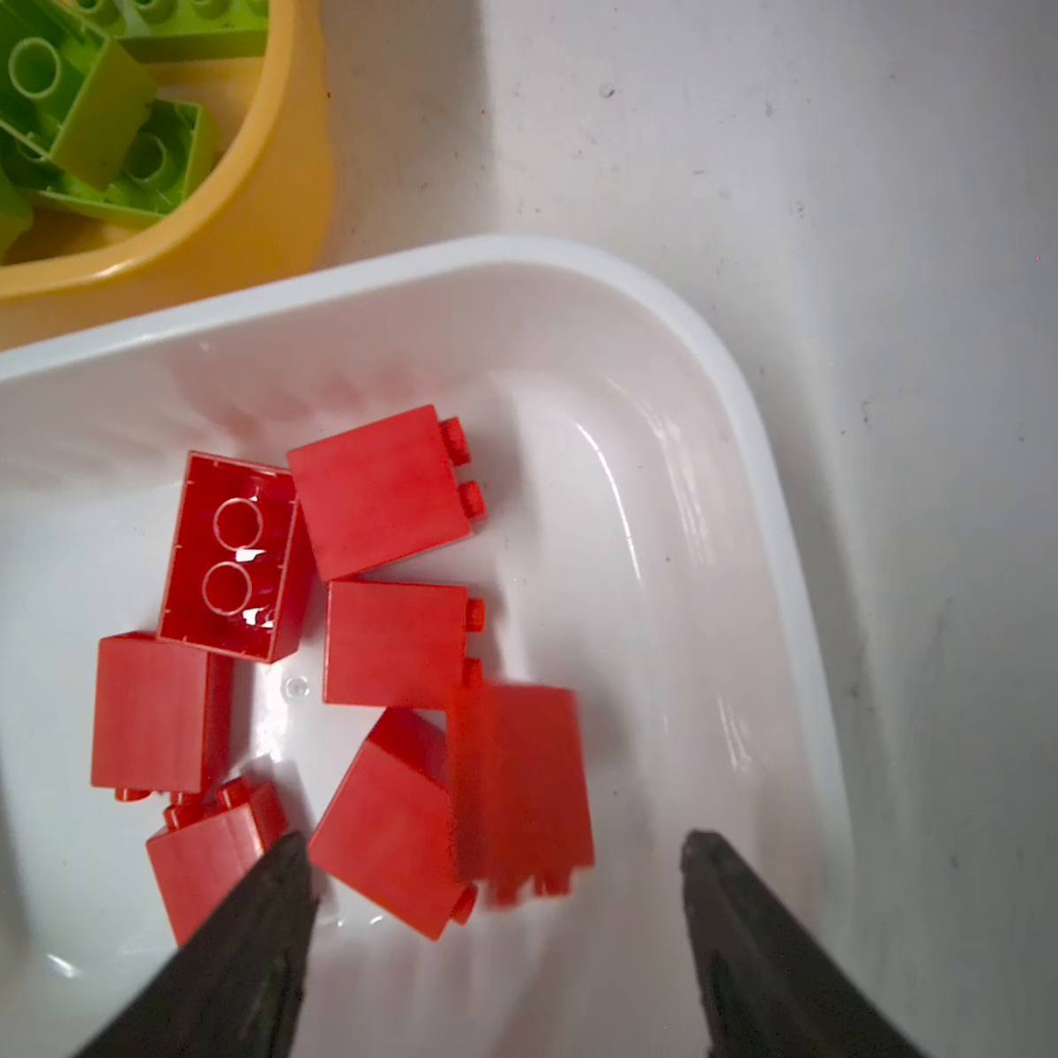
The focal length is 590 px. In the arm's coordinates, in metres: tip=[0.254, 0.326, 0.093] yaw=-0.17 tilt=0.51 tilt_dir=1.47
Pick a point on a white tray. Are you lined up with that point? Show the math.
White tray: at (276, 311)
Spot straight below the gripper: (490, 755)
Gap right in the image: about -0.044 m
Gap up in the image: about 0.094 m
Image right, in the arm's axes = (cos(yaw), sin(yaw)) = (cos(-0.17), sin(-0.17)) = (0.986, -0.169)
Image up, in the arm's axes = (-sin(yaw), cos(yaw)) = (0.169, 0.986)
Move = gap right * image right + gap up * image up = -0.044 * (0.986, -0.169) + 0.094 * (0.169, 0.986) = (-0.027, 0.100) m
New position = tip + move = (0.254, 0.326) + (-0.027, 0.100) = (0.227, 0.426) m
Distance to move = sqrt((-0.027)^2 + 0.100^2) = 0.104 m
Lined up (within 0.02 m)? 0.104 >= 0.02, so no
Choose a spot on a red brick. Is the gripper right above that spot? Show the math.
Red brick: at (518, 787)
Spot straight below the gripper: (490, 755)
Gap right in the image: about 0.007 m
Gap up in the image: about -0.007 m
Image right, in the arm's axes = (cos(yaw), sin(yaw)) = (cos(-0.17), sin(-0.17)) = (0.986, -0.169)
Image up, in the arm's axes = (-sin(yaw), cos(yaw)) = (0.169, 0.986)
Move = gap right * image right + gap up * image up = 0.007 * (0.986, -0.169) + (-0.007) * (0.169, 0.986) = (0.006, -0.008) m
New position = tip + move = (0.254, 0.326) + (0.006, -0.008) = (0.260, 0.318) m
Distance to move = sqrt(0.006^2 + (-0.008)^2) = 0.010 m
Lined up (within 0.02 m)? 0.010 < 0.02, so yes
